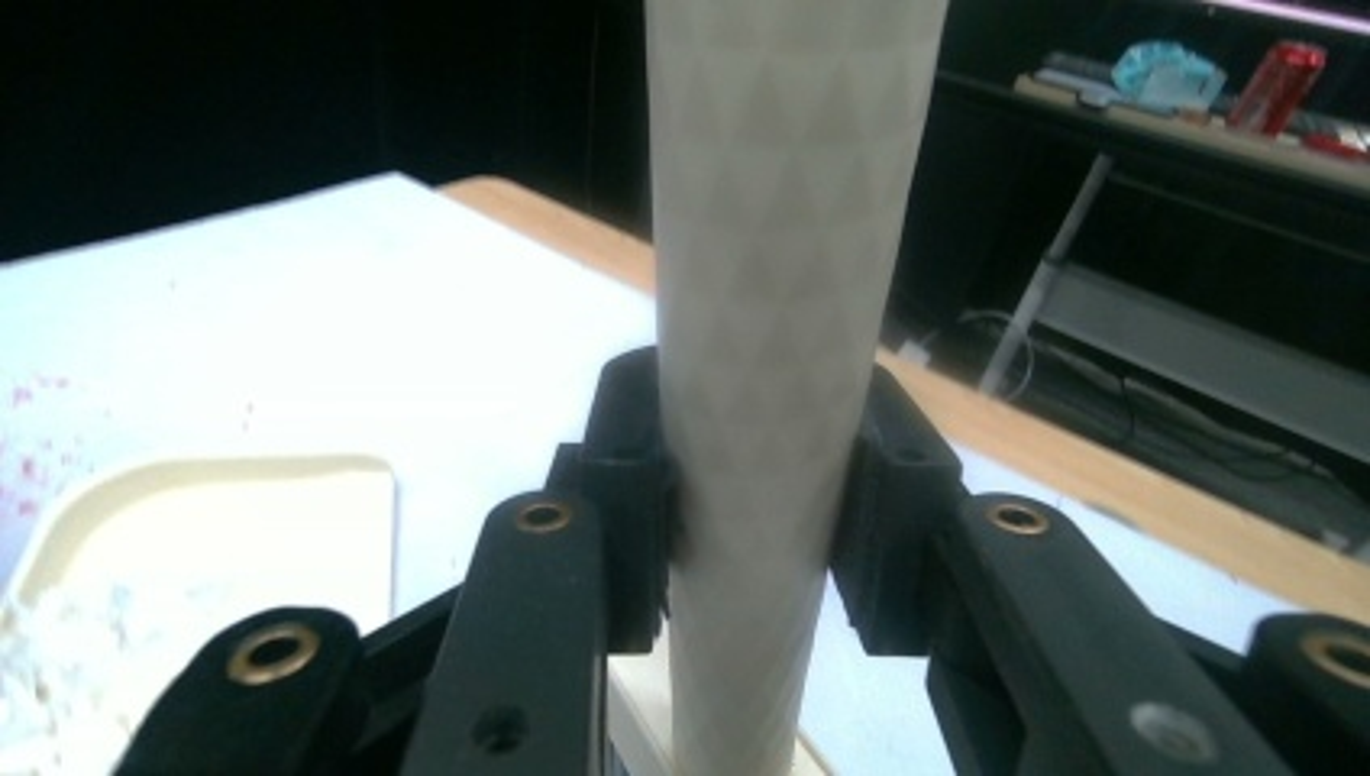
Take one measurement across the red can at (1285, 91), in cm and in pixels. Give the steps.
True size ~ 6.4 cm
Opposite edges: (1257, 74), (1301, 102)
Size in the image = sqrt((1301 - 1257)**2 + (102 - 74)**2) = 52 px
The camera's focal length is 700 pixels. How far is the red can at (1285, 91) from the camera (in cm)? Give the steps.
Distance = focal length * true size / size in the image = 700 * 6.4 / 52 = 86.2 cm
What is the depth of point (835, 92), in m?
0.056
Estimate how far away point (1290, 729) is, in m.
0.057
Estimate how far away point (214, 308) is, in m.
0.374
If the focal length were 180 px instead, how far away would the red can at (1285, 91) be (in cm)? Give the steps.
Distance = focal length * true size / size in the image = 180 * 6.4 / 52 = 22.2 cm
